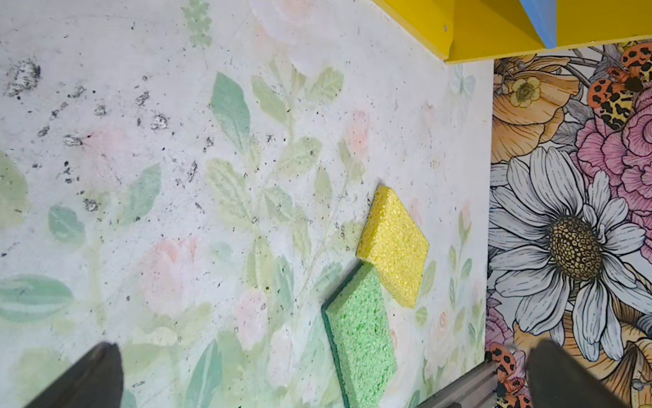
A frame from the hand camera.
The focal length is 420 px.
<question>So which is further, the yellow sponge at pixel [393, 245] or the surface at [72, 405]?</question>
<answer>the yellow sponge at pixel [393, 245]</answer>
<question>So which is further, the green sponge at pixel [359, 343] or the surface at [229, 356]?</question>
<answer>the green sponge at pixel [359, 343]</answer>
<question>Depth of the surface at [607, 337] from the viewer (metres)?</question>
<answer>0.735m</answer>
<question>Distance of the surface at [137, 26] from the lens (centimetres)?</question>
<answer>22.4cm</answer>
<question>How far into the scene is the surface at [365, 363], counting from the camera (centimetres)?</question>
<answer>41.1cm</answer>
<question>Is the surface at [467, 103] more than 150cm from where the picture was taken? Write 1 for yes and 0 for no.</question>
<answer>0</answer>
